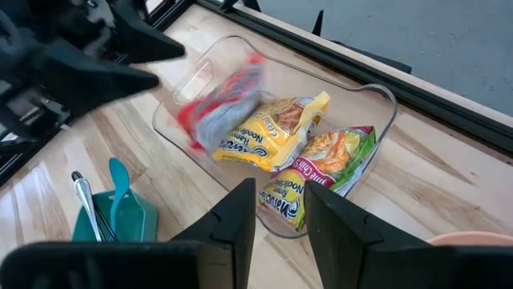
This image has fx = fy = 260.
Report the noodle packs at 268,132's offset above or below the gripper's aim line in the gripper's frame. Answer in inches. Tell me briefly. The gripper should go 1.3 inches down.
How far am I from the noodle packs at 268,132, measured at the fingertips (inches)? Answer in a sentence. Distance from the claw tips to the noodle packs at 268,132 is estimated at 7.4 inches.
